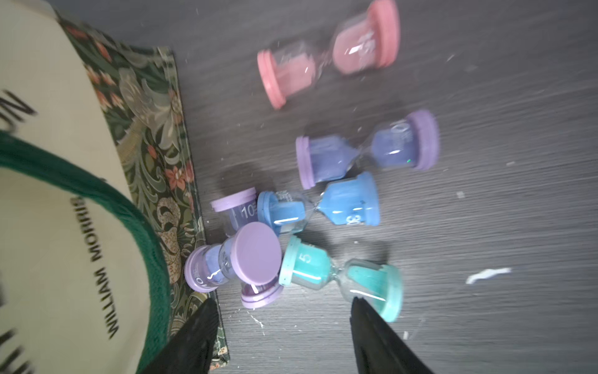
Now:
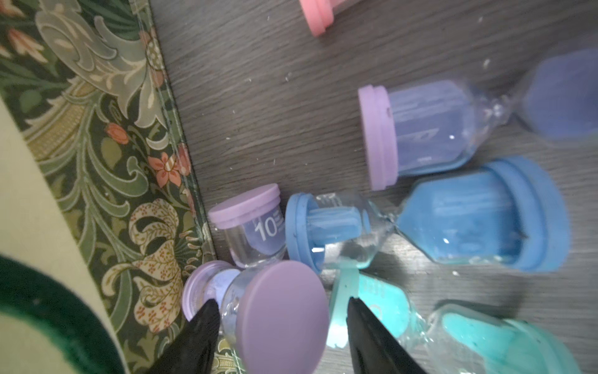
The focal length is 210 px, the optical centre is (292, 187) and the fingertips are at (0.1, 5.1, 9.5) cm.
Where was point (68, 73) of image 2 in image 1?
[132, 115]
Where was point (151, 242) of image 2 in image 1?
[166, 223]
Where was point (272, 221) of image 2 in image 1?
[252, 207]
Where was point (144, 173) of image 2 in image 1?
[163, 178]
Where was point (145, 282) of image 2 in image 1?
[163, 247]
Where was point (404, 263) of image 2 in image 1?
[329, 238]
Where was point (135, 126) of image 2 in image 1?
[159, 147]
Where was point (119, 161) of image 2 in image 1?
[153, 168]
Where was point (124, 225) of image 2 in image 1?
[155, 207]
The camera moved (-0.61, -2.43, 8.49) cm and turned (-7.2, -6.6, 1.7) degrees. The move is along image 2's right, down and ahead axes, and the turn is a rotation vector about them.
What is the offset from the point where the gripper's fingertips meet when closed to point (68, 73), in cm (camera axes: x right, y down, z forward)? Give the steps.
Same point in image 1: (132, 115)
Lens distortion: small
With the camera's turn undone = (132, 115) rotated by (7.2, 6.6, -1.7) degrees = (158, 95)
Disparity in x = 158 - 68 = 90 px
Pixels from centre = 158 - 292 = -134 px
Depth = (focal length * move right - pixels from centre * move ahead) / disparity = (210 * (-0.61) - (-134) * 8.49) / 90 = (-128.1 - (-1137.66)) / 90 = 1009.56 / 90 = 11.2 cm
Right of the camera ~ -12.0 cm
Down from the camera ~ -5.7 cm
Offset = (right, down, depth) - fingertips = (-12.0, -5.7, 11.2) - (0.1, 5.1, 9.5) = (-12.1, -10.8, 1.7) cm
If I closed now, would that point be between the fingertips? no
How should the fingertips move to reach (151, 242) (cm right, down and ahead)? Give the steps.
Same point in image 1: (166, 223)
Lens distortion: small
With the camera's turn undone = (166, 223) rotated by (7.2, 6.6, -1.7) degrees = (199, 198)
Disparity in x = 199 - 151 = 48 px
Pixels from centre = 199 - 292 = -93 px
Depth = (focal length * move right - pixels from centre * move ahead) / disparity = (210 * (-0.61) - (-93) * 8.49) / 48 = (-128.1 - (-789.57)) / 48 = 661.47 / 48 = 13.8 cm
Right of the camera ~ -9.3 cm
Down from the camera ~ 3.3 cm
Offset = (right, down, depth) - fingertips = (-9.3, 3.3, 13.8) - (0.1, 5.1, 9.5) = (-9.4, -1.8, 4.3) cm
If I closed now, would that point be between the fingertips? no
